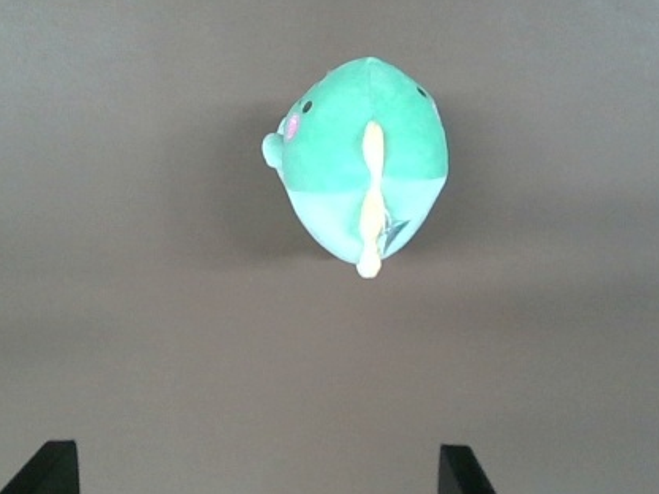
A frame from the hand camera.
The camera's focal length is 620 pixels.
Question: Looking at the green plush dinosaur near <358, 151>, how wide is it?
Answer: Around 0.104 metres, I'd say.

